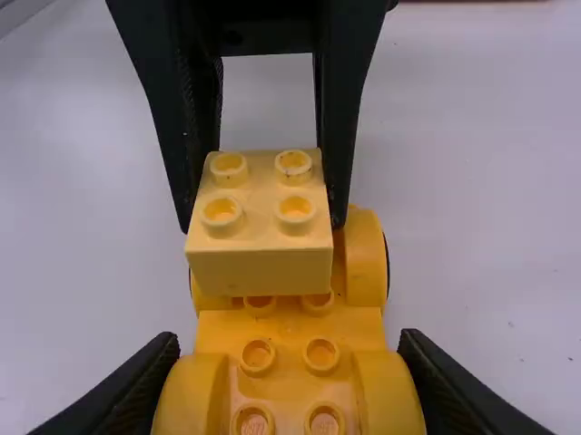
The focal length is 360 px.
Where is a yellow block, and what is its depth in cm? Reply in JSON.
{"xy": [259, 240], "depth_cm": 7.8}
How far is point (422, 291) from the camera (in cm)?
12.2
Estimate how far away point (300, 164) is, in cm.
9.3
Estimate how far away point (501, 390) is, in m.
0.100
